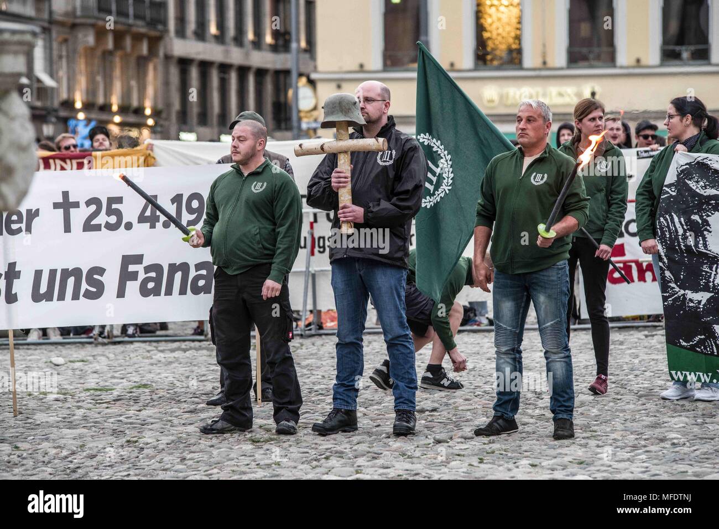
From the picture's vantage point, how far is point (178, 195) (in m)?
10.4

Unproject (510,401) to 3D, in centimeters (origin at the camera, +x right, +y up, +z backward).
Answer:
(94, -85, -721)

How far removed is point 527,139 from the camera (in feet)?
22.9

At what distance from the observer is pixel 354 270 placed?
7262 mm

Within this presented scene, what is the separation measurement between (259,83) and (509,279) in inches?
2396

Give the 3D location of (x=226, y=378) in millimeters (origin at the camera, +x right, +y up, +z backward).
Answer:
(-867, -746, -7566)

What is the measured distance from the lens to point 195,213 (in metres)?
10.4

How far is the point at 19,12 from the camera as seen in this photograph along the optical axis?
47.8m

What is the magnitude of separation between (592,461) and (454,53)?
22127 millimetres

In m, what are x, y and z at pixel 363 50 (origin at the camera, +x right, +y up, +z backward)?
(0.10, 5.19, -28.05)

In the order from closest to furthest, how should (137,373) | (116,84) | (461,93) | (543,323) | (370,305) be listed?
(543,323)
(461,93)
(137,373)
(370,305)
(116,84)

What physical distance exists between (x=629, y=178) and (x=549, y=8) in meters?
15.2

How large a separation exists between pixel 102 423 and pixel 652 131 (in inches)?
320

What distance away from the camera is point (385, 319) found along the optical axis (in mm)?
7254

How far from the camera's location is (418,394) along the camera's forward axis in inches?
348

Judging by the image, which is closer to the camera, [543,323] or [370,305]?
[543,323]

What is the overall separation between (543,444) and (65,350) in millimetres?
6833

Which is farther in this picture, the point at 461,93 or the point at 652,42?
the point at 652,42

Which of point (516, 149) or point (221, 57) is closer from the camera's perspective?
point (516, 149)

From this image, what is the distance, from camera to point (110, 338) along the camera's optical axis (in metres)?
12.8

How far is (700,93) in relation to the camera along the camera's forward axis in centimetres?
2638

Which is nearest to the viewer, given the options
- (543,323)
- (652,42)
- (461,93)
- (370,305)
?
(543,323)
